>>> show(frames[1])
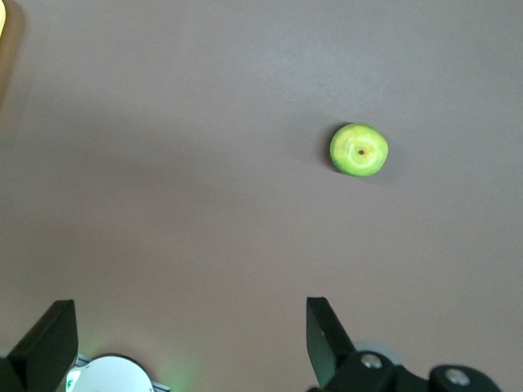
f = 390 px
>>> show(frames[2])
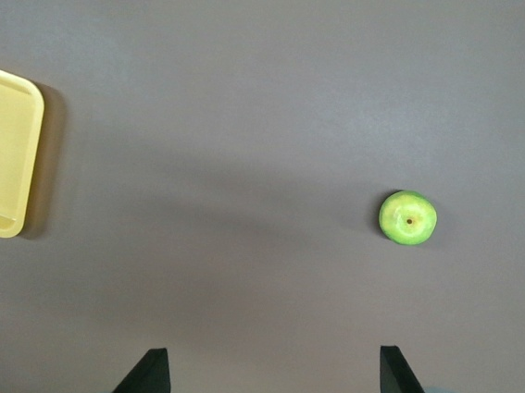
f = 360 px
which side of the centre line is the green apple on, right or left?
right

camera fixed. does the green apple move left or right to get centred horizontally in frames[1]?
left

